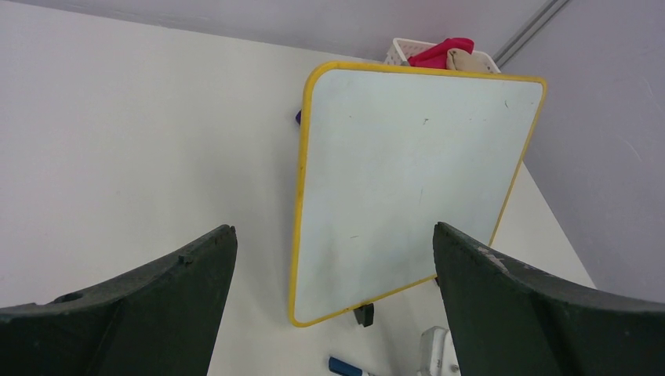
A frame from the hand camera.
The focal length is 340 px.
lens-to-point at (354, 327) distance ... 42.2cm
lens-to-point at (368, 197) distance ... 34.3cm
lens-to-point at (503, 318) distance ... 8.5cm
